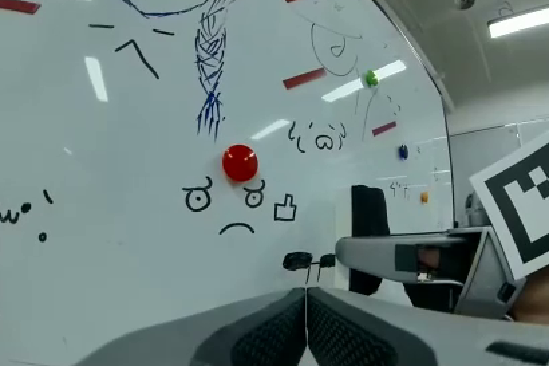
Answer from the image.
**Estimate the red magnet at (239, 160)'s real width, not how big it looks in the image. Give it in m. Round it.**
0.03

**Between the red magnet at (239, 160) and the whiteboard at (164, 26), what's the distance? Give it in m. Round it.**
0.13

